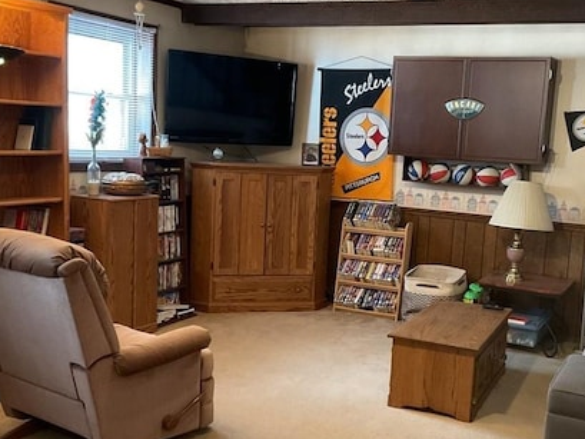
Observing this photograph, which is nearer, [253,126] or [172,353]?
[172,353]

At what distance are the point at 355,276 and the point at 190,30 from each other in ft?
8.36

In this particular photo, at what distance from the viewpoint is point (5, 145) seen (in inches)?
178

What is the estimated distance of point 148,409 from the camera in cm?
319

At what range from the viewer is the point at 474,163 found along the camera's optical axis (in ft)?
18.5

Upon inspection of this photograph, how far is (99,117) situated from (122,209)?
673mm

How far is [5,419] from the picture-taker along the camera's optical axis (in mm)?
3622

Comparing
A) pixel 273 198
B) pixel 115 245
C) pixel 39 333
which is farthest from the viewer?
pixel 273 198

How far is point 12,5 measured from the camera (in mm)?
4130

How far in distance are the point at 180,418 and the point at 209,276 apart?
8.19 ft

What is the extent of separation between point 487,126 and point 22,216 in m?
3.39

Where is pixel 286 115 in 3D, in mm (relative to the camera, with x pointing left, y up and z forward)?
(47, 945, 6377)

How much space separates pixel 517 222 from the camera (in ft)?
16.5

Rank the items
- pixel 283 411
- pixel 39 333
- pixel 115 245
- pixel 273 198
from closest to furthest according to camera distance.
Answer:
pixel 39 333 → pixel 283 411 → pixel 115 245 → pixel 273 198

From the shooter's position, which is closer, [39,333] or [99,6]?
[39,333]

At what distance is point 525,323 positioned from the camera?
4.97 meters

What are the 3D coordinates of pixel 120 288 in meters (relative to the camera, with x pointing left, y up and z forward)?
(1.17, -0.47, 4.88)

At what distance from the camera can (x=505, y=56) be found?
5418mm

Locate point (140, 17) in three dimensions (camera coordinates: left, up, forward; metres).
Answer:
(1.16, 1.55, 5.51)

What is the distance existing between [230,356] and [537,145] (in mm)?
2757

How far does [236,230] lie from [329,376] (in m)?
1.81

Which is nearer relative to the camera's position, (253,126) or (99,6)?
(99,6)

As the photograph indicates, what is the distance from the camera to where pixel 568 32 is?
5.24m
